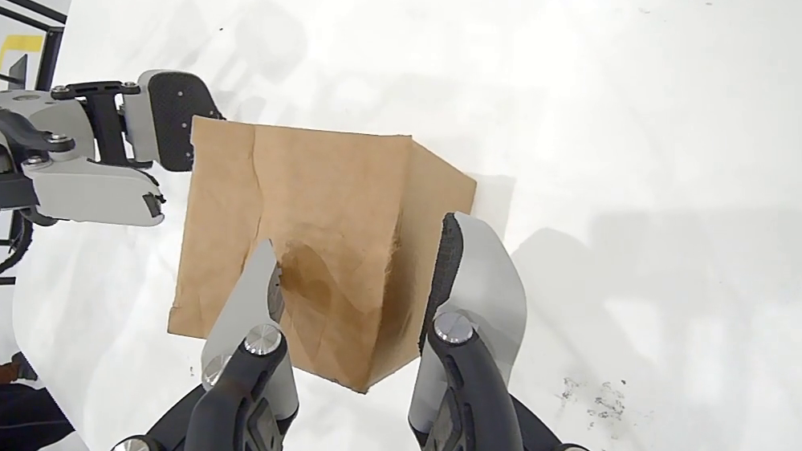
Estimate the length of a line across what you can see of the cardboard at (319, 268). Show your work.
True span ≈ 6.8 cm
Endpoints: (307, 370), (337, 132)
Span in pixels = √((337 − 307)² + (370 − 132)²) = 240 px
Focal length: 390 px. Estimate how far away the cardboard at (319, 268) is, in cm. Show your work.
Distance from the camera = focal length × true span ÷ span in pixels = 390 × 6.8 ÷ 240 = 11.1 cm
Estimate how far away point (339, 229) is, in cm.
10.7
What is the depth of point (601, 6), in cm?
15.5
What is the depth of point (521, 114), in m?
0.172
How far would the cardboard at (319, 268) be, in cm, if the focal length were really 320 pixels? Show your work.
Distance from the camera = focal length × true span ÷ span in pixels = 320 × 6.8 ÷ 240 = 9.1 cm
